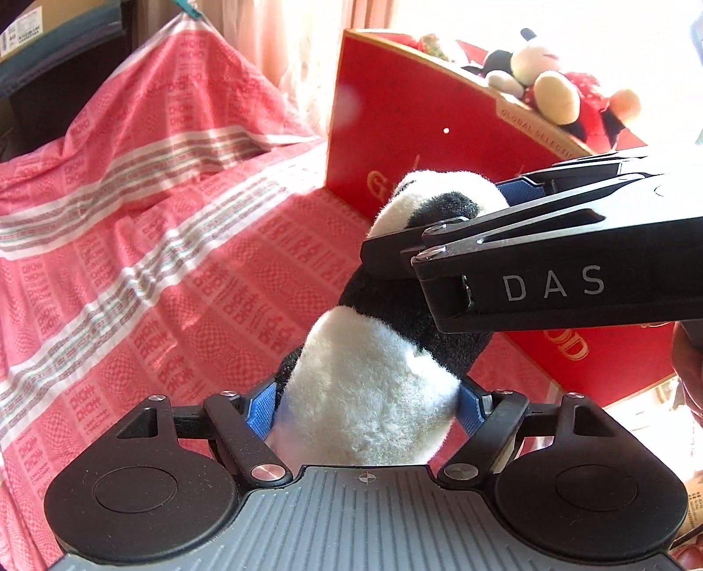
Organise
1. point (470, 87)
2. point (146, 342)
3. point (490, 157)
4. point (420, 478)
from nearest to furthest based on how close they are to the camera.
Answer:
1. point (420, 478)
2. point (470, 87)
3. point (490, 157)
4. point (146, 342)

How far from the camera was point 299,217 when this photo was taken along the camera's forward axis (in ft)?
1.391

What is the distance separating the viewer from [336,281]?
1.226 ft

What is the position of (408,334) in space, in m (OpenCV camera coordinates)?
(0.016, 0.013, 0.117)

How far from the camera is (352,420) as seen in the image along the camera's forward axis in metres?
0.097

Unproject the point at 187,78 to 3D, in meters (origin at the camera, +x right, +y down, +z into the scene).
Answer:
(-0.260, -0.322, 0.350)

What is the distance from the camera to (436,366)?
0.113 meters

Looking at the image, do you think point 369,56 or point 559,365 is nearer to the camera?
point 369,56

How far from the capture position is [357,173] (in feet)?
1.337

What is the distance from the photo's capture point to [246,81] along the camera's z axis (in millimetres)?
405

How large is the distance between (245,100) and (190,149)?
0.388ft

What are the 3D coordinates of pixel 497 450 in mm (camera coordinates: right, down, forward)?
(31, 36, 66)

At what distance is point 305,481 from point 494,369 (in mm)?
327

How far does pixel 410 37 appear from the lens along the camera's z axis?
341mm

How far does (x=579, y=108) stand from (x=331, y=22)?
48.3 cm

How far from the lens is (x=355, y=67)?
0.304 meters

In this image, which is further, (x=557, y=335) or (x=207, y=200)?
(x=207, y=200)

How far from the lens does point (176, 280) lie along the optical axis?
1.136 feet

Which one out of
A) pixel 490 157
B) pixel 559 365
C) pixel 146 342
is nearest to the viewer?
pixel 490 157

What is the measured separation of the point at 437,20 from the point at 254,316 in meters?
0.687

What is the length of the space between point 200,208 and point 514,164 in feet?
1.320

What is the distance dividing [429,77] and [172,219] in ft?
1.228

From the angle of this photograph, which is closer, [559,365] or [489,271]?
[489,271]
